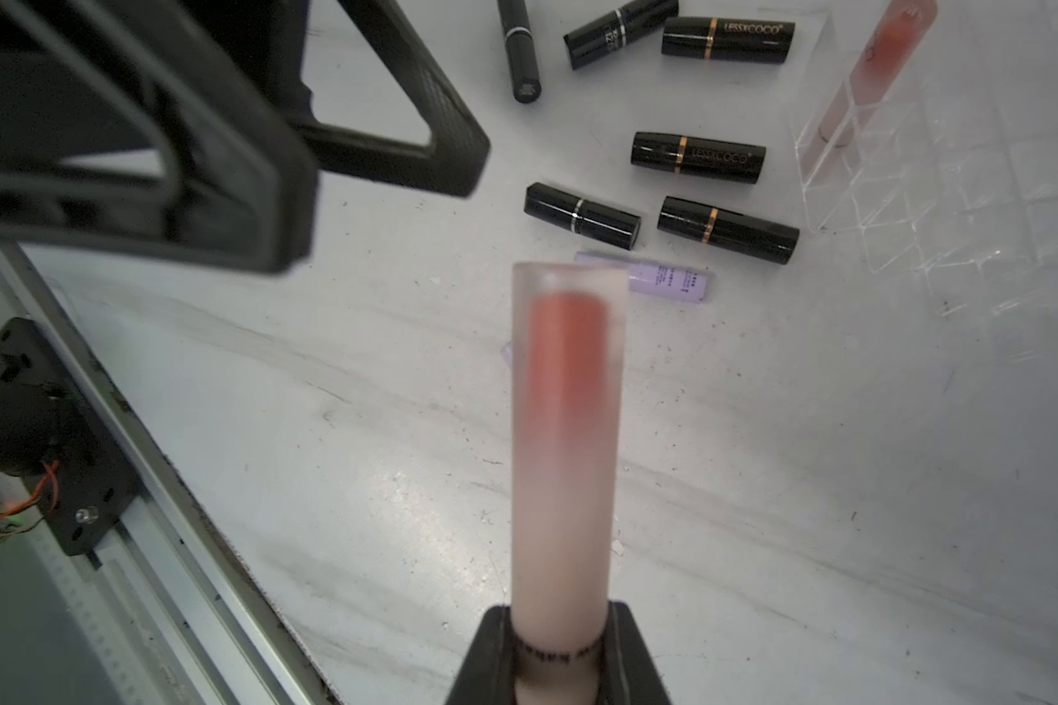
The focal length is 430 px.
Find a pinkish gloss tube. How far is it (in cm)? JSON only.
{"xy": [567, 299], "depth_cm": 6.6}
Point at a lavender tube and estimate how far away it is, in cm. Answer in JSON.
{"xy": [660, 280], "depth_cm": 25.5}
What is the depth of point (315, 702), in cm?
27.8
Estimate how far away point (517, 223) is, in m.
0.296
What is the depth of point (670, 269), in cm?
25.5
